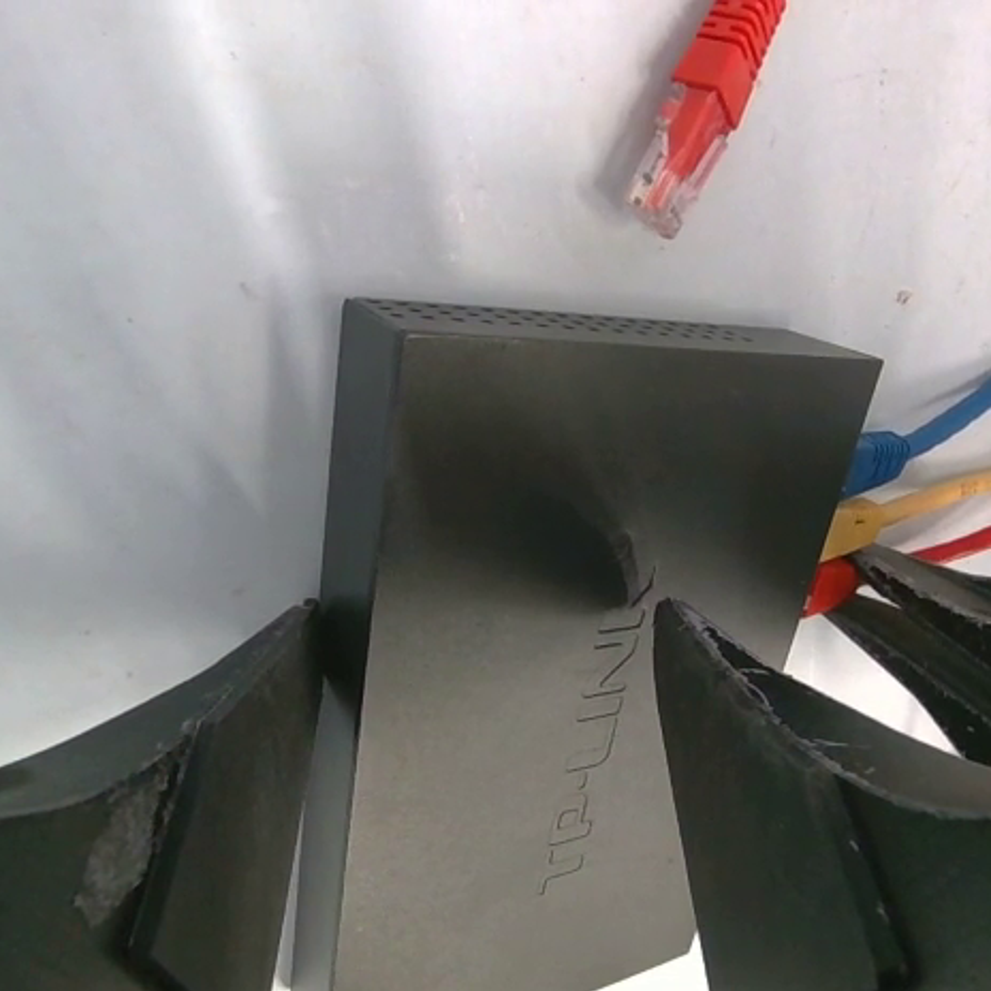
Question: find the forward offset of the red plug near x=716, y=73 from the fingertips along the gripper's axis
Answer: 61mm

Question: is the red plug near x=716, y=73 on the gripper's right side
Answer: yes

